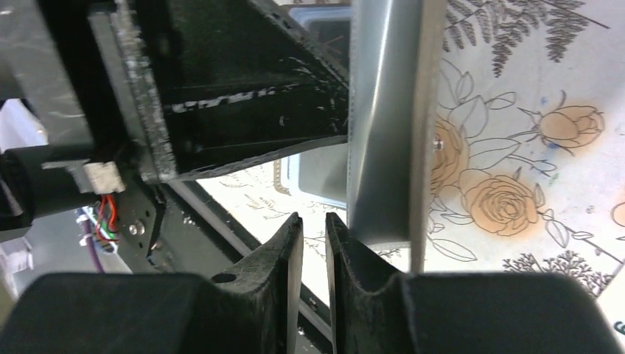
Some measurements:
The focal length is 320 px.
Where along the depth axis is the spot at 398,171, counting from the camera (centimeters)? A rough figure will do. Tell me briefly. Along the camera's viewing axis, the spot at 398,171 is 11 centimeters out.
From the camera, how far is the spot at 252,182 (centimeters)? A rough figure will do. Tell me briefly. The z-distance from the camera to the spot at 252,182 is 21 centimeters.
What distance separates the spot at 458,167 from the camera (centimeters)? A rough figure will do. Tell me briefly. The range from the camera to the spot at 458,167 is 14 centimeters.
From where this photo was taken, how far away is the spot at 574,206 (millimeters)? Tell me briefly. The spot at 574,206 has a depth from the camera of 124 millimeters.
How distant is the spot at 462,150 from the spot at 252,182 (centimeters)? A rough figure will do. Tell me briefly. Measured in 3D, the distance from the spot at 252,182 to the spot at 462,150 is 13 centimeters.
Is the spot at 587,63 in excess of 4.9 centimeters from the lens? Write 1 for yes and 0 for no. 1
